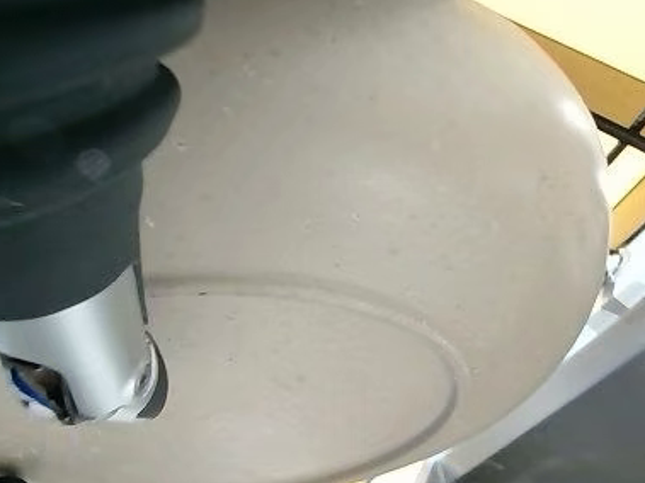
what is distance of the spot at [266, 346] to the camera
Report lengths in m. 0.154
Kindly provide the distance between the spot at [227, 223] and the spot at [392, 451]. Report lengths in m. 0.116
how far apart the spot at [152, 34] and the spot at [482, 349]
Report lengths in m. 0.140
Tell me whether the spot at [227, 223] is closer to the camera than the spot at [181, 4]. no
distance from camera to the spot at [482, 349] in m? 0.170
